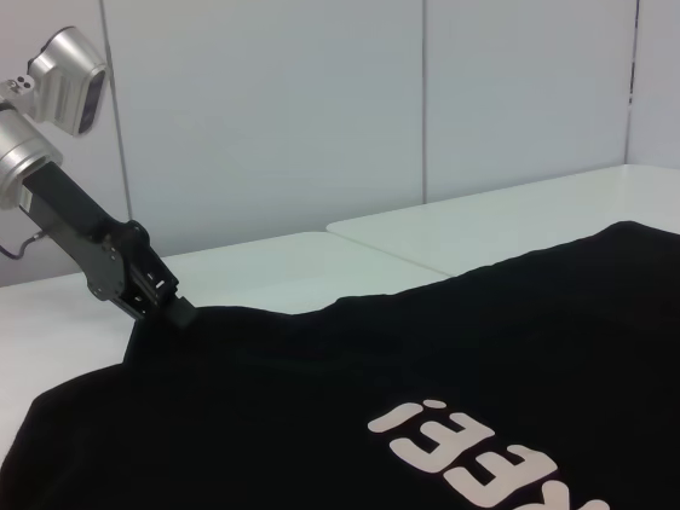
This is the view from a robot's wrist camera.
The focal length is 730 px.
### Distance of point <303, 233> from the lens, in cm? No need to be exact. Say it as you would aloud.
eighty-eight centimetres

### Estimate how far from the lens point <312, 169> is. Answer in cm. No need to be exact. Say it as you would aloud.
ninety-three centimetres

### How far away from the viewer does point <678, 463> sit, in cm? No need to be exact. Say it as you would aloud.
thirty-eight centimetres

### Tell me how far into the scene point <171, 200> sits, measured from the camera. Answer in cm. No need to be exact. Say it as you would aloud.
eighty-six centimetres

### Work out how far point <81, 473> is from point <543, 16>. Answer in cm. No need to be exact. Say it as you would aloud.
ninety centimetres

